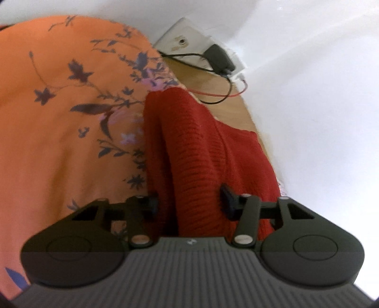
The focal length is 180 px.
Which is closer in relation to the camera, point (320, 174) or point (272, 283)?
point (272, 283)

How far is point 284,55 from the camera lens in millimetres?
502

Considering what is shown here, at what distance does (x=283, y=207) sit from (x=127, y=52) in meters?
0.24

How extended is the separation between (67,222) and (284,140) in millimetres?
634

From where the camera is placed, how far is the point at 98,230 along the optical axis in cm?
6.1

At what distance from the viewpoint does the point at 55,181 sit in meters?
0.11

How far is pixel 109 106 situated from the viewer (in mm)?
181

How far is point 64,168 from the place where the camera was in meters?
0.12

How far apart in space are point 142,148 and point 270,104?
52.4cm

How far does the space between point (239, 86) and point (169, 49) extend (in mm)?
389

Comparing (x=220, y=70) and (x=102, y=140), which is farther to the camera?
(x=220, y=70)

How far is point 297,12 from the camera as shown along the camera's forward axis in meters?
0.28

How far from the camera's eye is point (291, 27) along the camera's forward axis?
0.35 metres

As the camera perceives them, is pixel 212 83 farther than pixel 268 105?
No

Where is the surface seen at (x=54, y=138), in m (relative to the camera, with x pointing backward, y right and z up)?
(-0.120, -0.122, 0.006)

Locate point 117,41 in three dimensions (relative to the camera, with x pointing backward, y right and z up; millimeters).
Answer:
(-184, -97, 136)

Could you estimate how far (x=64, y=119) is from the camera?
0.439ft
